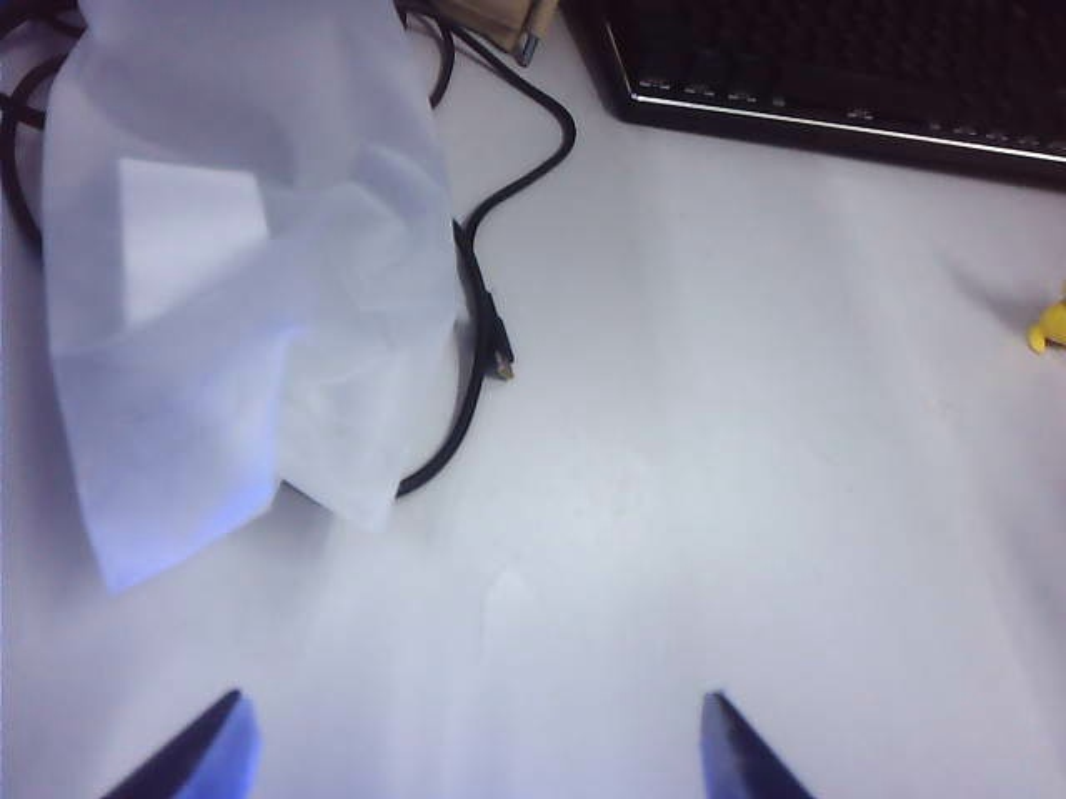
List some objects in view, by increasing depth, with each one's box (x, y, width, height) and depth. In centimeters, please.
- white plastic bag: [42, 0, 418, 589], 19.8 cm
- black usb cable: [0, 0, 576, 496], 24.4 cm
- black keyboard: [570, 0, 496, 185], 41.9 cm

